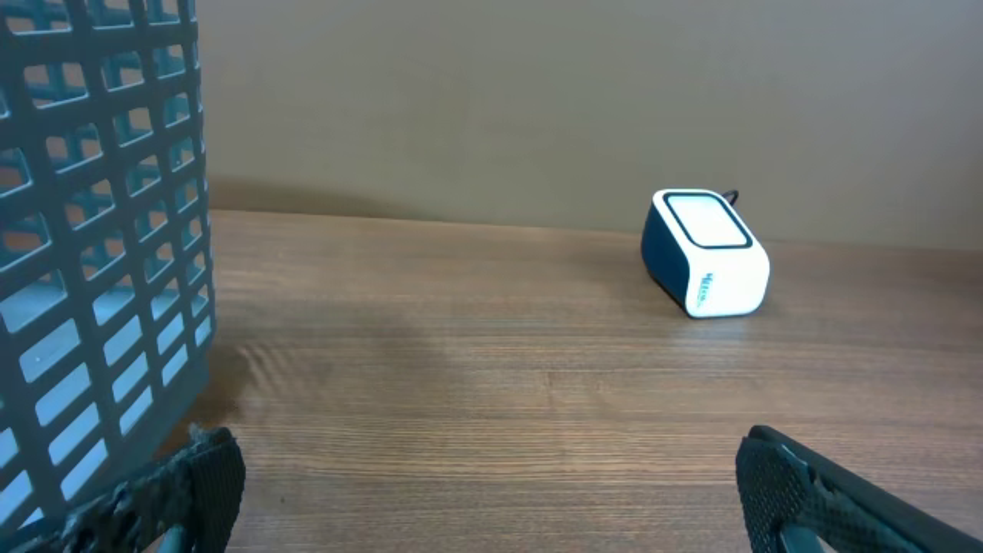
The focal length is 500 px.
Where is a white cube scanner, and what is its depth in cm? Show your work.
Position in the image: (704, 255)
Endpoints: (642, 253), (764, 253)
Apparent size = 764 - 642 = 122 px
Physical size: about 11.8 cm
Depth = focal length * physical size / apparent size = 500 * 11.8 / 122 = 48.4 cm
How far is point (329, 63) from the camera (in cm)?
53.0
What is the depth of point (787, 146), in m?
0.60
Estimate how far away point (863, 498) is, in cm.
6.6
